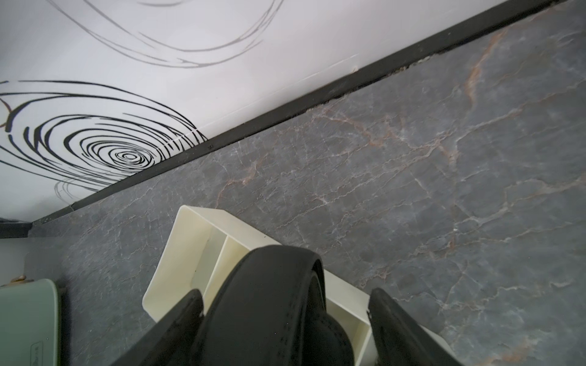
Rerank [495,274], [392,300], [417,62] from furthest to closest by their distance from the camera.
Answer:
[417,62]
[495,274]
[392,300]

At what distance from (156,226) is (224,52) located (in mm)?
262

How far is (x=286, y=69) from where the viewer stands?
9.93 inches

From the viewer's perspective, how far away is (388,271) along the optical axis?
0.692 feet

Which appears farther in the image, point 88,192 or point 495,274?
point 88,192

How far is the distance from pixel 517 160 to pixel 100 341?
572 millimetres

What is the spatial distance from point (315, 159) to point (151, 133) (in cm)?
23.9

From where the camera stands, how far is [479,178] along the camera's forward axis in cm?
17.6

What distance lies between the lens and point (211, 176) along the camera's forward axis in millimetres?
299

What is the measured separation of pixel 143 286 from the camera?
30.8 cm

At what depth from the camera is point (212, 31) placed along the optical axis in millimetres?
194

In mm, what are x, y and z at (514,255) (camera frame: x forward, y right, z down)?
(159, 177, 53)

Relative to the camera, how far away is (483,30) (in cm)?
18.3

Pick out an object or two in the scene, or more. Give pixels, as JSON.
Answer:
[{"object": "green toaster", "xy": [28, 323]}]

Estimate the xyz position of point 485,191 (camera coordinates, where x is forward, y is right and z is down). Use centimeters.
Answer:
(17.3, 16.7, 0.7)

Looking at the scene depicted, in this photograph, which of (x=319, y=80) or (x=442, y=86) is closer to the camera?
(x=442, y=86)

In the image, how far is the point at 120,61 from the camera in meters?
0.202

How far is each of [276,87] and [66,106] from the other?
24.4 centimetres
